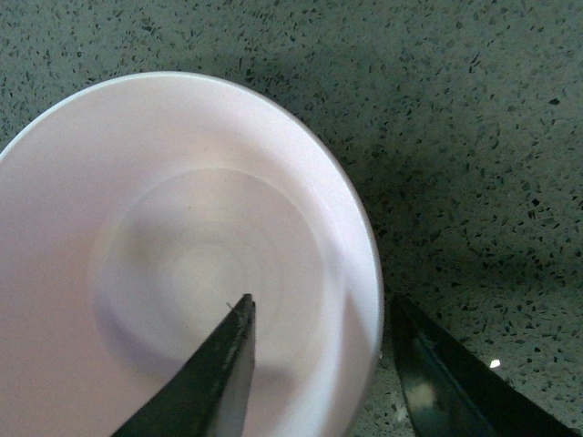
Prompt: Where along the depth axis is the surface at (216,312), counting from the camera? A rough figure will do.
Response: 13 centimeters

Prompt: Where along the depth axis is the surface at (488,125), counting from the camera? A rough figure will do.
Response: 12 centimeters

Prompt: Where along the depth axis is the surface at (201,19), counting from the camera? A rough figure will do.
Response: 14 centimeters

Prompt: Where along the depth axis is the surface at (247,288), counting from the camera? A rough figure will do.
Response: 13 centimeters

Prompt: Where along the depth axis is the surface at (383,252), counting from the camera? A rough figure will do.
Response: 12 centimeters

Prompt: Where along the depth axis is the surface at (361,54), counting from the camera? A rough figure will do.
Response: 13 centimeters

